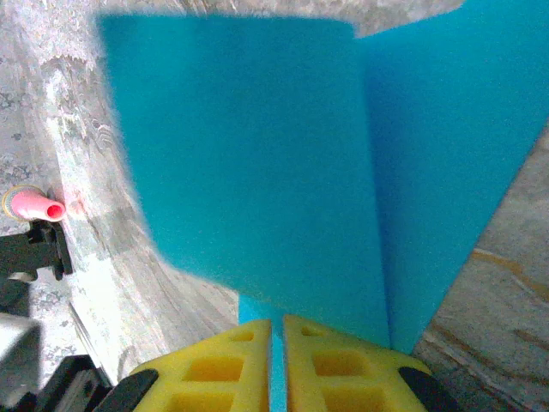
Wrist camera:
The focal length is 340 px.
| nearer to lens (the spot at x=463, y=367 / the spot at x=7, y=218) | The spot at x=463, y=367 |
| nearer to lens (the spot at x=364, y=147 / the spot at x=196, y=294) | The spot at x=364, y=147 |
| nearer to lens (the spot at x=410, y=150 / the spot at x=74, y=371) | The spot at x=410, y=150 |
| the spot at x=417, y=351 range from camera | 67 mm |
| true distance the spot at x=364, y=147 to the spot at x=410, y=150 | 8 mm |
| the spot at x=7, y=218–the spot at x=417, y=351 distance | 666 mm |
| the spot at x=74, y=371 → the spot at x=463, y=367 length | 145 mm |
